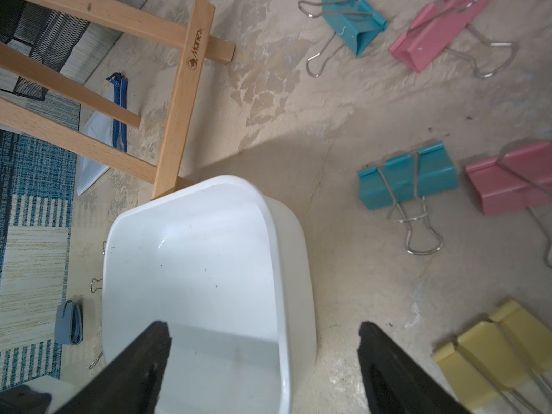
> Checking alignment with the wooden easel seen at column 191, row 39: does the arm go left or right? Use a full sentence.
Compared with the jaws, the wooden easel seen at column 191, row 39 is off to the left.
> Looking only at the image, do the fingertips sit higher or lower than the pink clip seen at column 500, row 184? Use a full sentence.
In the image, the fingertips appear lower than the pink clip seen at column 500, row 184.
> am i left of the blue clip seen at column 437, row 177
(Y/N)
Y
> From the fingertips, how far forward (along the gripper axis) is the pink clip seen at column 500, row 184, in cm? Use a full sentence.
For the fingertips to be even with the pink clip seen at column 500, row 184, the arm must advance 4.6 centimeters.
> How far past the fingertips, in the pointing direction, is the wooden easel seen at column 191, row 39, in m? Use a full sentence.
The wooden easel seen at column 191, row 39 lies ahead of the gripper tips, along the gripper axis, by 0.203 meters.
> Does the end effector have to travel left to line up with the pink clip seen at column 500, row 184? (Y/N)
N
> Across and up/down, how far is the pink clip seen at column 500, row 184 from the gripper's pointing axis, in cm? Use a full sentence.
The in-plane displacement from the gripper axis to the pink clip seen at column 500, row 184 amounts to 11.8 centimeters right and 4.5 centimeters up.
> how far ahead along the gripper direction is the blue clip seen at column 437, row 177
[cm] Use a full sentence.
In the pointing direction, the distance still to close between the jaws and the blue clip seen at column 437, row 177 is 6.1 centimeters.
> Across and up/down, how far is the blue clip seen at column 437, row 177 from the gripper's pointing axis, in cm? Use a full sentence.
Aligning the claw with the blue clip seen at column 437, row 177 in the end effector's frame takes 9.7 centimeters right and 4.3 centimeters up.
